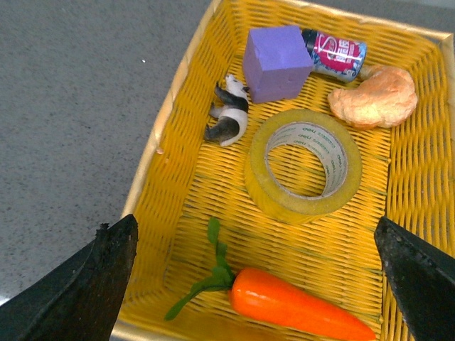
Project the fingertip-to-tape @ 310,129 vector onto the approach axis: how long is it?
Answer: 0.198 m
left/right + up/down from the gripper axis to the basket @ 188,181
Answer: 0.051 m to the left; 0.090 m down
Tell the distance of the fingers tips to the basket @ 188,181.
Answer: 0.206 m
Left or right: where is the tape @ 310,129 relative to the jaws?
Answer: Right
